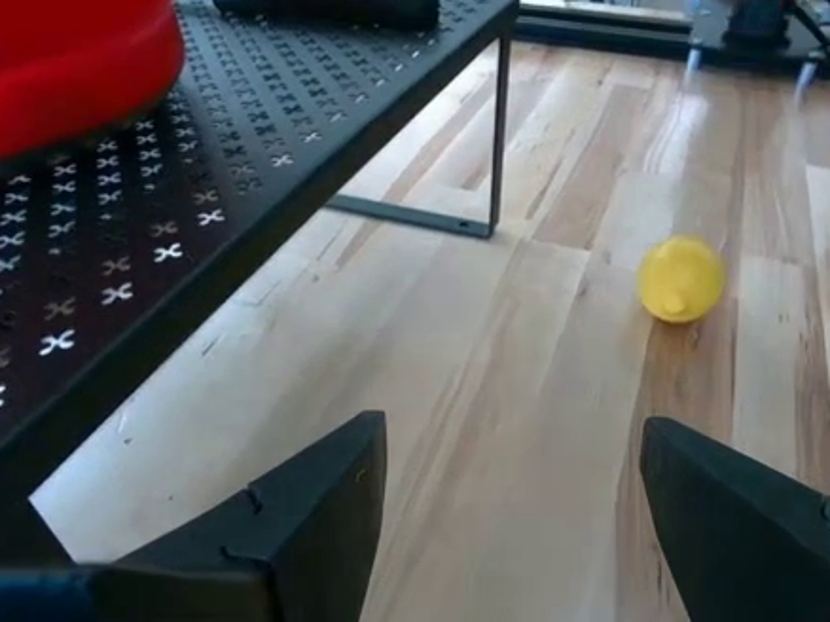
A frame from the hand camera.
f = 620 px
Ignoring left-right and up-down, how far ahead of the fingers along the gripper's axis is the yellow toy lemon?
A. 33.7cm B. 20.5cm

B

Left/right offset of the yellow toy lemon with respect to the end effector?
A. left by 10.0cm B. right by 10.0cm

B

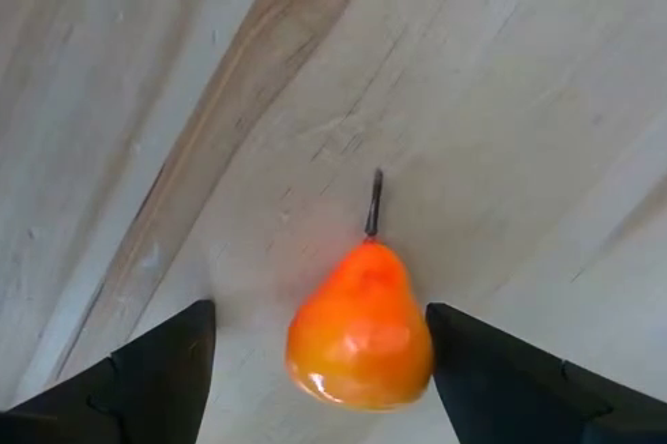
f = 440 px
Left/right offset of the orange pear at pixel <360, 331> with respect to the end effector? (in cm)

right by 0.6cm

